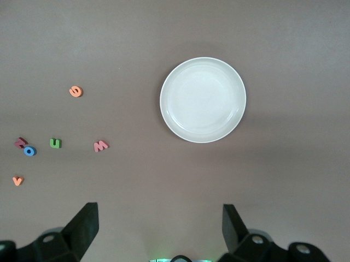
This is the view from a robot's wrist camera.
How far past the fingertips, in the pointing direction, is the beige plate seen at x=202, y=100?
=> 35.3 cm
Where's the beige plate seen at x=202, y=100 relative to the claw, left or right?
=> right
